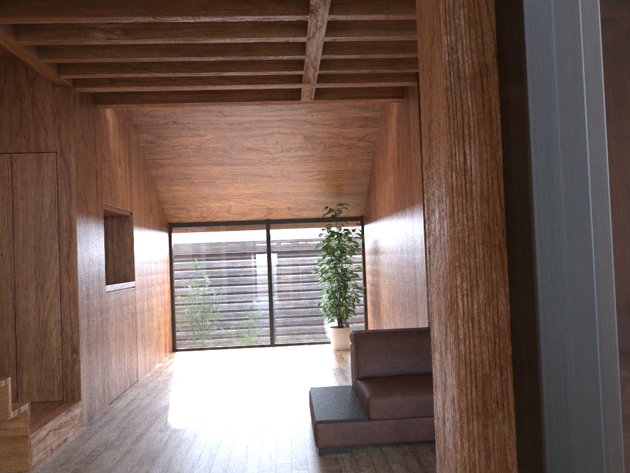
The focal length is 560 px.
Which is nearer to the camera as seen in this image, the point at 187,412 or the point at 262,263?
the point at 187,412

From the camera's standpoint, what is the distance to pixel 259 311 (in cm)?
684

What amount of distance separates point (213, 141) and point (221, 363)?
90.5 inches

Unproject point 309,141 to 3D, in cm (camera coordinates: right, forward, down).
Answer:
(-5, 575, -97)

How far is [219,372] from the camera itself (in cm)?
535

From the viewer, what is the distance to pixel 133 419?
3852 millimetres

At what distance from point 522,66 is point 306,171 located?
568 cm

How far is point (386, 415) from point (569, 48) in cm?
278

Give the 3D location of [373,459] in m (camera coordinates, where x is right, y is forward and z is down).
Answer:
(0.31, 2.90, 1.17)

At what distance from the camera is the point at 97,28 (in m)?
3.06

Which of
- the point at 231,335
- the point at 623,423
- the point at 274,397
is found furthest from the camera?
the point at 231,335

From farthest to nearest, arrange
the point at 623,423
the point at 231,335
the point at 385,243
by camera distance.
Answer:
the point at 231,335 → the point at 385,243 → the point at 623,423

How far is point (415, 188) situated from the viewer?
4.14m

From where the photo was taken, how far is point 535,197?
49 cm

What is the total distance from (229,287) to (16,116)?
349 cm

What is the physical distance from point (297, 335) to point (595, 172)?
6.55m

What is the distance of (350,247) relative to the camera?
6.28 m

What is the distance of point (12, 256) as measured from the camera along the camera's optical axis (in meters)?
3.76

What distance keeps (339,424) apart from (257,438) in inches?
24.0

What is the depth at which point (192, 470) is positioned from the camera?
2.86 metres

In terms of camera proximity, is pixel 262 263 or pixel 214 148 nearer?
pixel 214 148

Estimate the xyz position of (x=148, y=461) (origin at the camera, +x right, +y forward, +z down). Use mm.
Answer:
(-905, 3027, 1220)

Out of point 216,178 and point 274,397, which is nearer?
point 274,397
